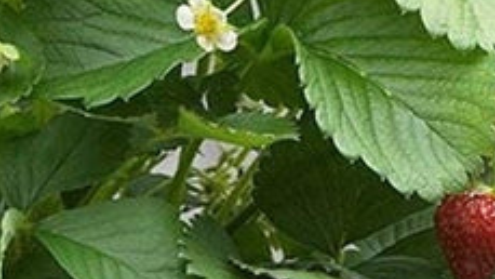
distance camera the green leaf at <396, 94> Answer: 4.0 feet
